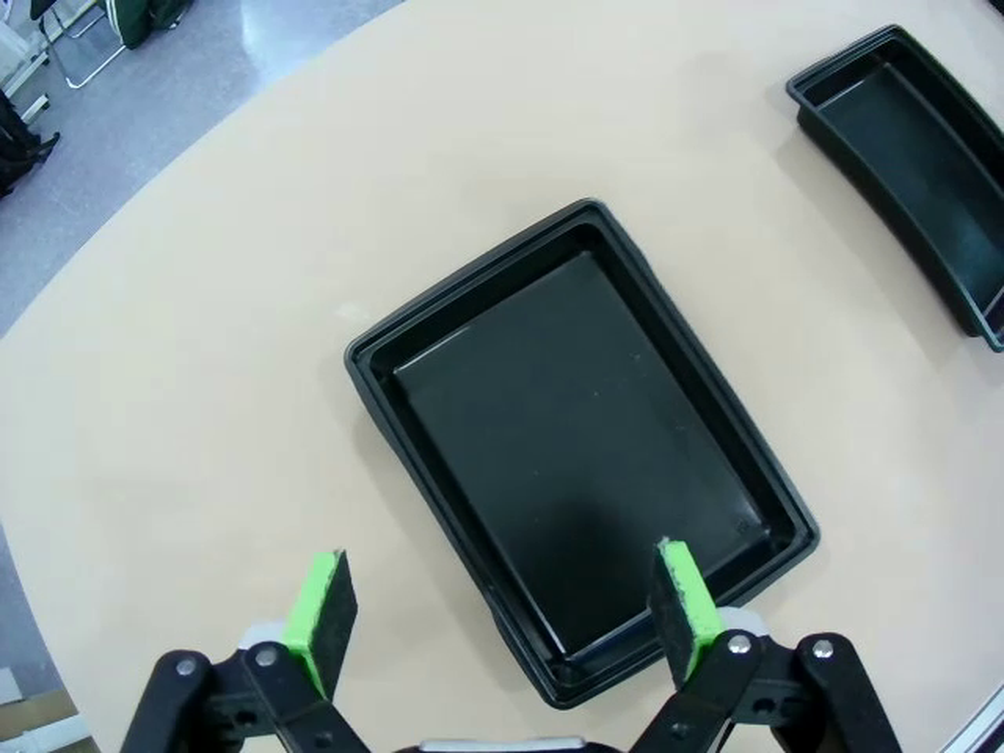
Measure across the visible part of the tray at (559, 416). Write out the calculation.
True size ≈ 13.4 cm
Edge pixels: (447, 534), (713, 367)
Size in pixels = √((713 - 447)² + (534 - 367)²) = 314 px
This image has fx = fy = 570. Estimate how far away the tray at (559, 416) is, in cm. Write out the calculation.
Distance from the camera = focal length · true size / size in pixels = 570 · 13.4 / 314 = 24.3 cm
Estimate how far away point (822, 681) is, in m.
0.078
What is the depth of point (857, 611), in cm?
23.3
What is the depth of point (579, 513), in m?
0.256
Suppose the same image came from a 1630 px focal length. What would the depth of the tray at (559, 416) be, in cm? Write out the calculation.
Distance from the camera = focal length · true size / size in pixels = 1630 · 13.4 / 314 = 69.6 cm
